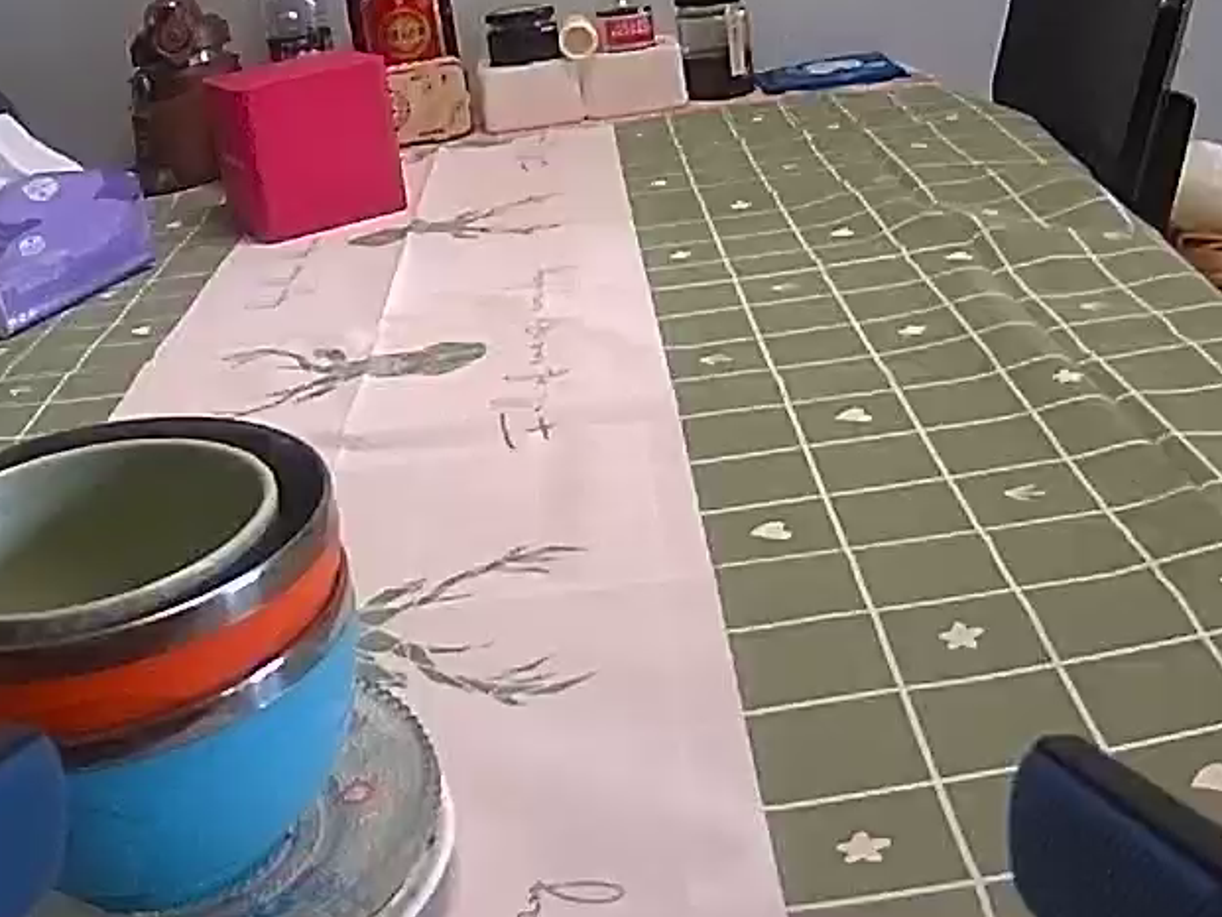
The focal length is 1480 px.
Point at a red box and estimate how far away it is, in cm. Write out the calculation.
Position in the image: (307, 154)
Opposite edges: (216, 163), (392, 128)
Apparent span = √((392 - 216)² + (163 - 128)²) = 179 px
True span ≈ 14.0 cm
Depth = focal length · true span / apparent span = 1480 · 14.0 / 179 = 115.8 cm
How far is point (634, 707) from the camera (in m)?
0.454
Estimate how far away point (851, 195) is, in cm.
98.3
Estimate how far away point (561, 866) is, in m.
0.386
